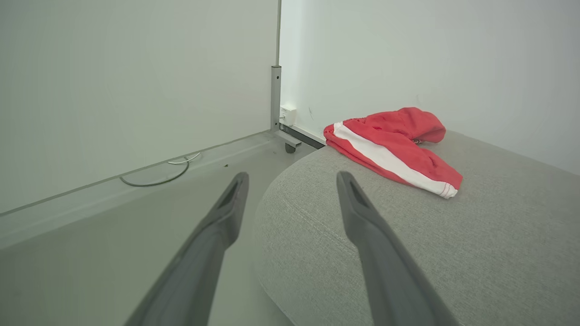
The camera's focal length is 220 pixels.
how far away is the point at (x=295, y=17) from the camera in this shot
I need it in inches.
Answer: roughly 36.5in
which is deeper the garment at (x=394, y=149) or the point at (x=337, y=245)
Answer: the garment at (x=394, y=149)
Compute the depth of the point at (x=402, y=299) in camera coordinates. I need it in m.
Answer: roughly 0.056m
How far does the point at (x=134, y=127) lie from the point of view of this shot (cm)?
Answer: roughly 67.7cm
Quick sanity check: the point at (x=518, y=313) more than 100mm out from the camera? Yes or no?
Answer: yes
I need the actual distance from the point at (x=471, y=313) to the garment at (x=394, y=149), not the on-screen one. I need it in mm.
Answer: roughly 240mm
